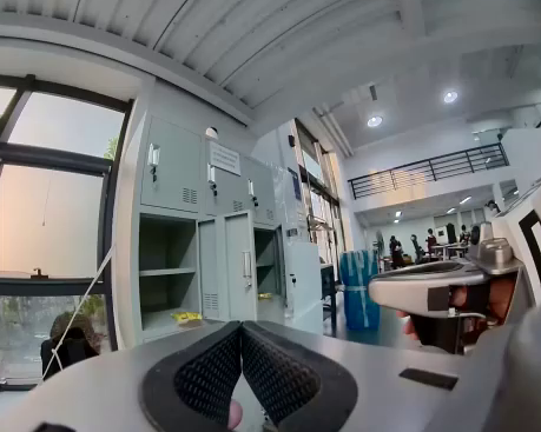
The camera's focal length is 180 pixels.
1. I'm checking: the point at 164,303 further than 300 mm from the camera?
yes
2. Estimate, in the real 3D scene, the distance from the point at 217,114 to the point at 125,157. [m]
1.185 m
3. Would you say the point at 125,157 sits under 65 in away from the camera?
yes
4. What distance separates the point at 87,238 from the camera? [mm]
778 mm
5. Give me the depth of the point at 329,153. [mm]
4343 mm
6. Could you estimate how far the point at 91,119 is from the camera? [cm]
88.7 cm
